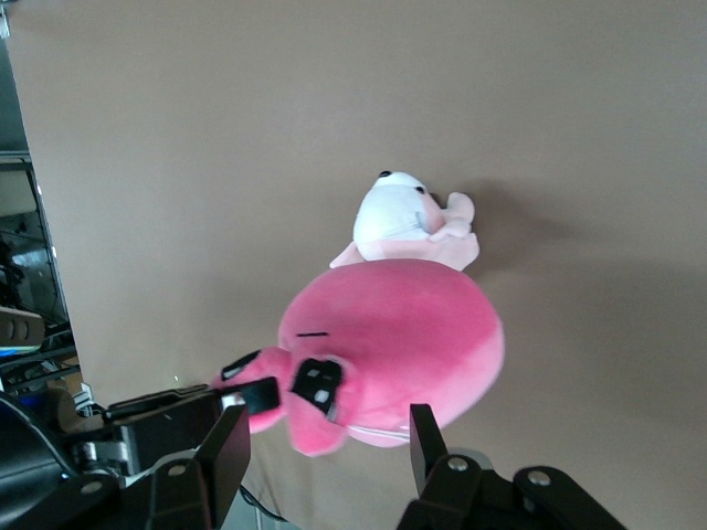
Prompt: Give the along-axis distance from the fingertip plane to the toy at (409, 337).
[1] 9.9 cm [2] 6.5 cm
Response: 2

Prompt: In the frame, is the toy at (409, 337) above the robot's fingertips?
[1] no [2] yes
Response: 2

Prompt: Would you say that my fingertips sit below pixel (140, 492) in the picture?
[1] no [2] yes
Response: 1

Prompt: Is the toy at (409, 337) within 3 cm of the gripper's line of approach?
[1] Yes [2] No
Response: 2

